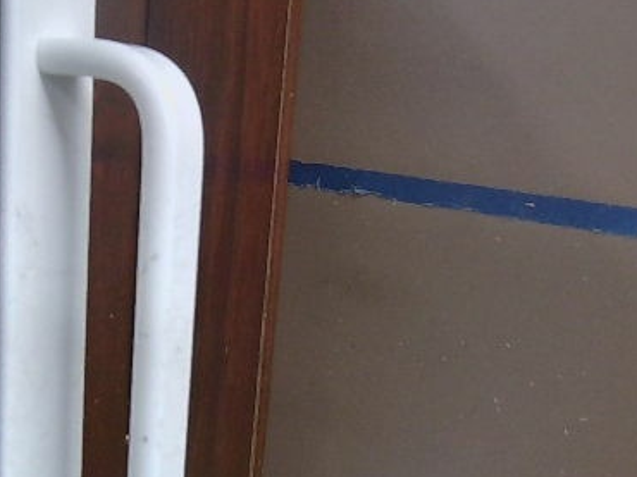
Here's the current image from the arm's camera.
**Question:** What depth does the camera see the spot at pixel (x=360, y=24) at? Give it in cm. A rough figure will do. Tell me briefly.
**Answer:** Roughly 30 cm.

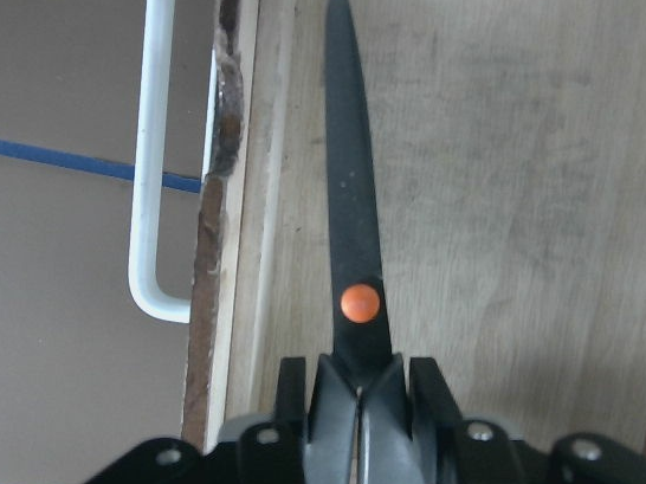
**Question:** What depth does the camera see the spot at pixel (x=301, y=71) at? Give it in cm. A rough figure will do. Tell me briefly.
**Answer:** Roughly 25 cm.

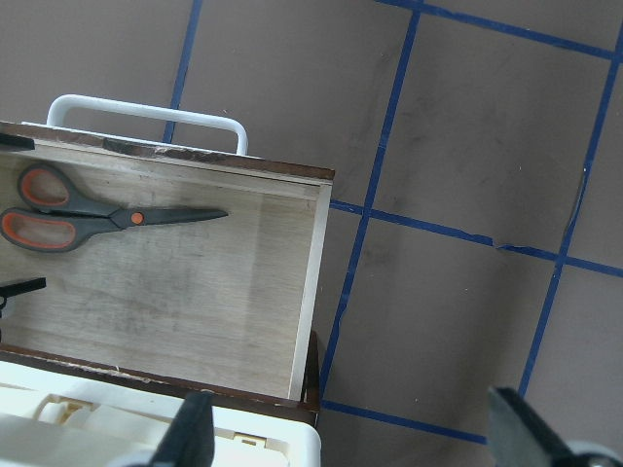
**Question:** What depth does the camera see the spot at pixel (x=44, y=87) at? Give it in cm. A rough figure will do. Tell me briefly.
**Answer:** Roughly 51 cm.

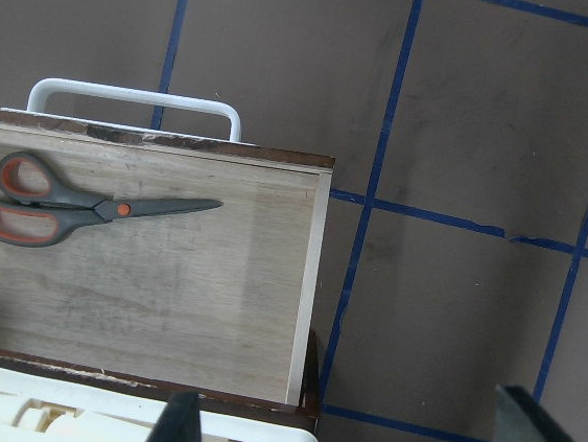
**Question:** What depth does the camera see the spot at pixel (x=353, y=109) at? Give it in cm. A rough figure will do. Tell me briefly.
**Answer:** Roughly 51 cm.

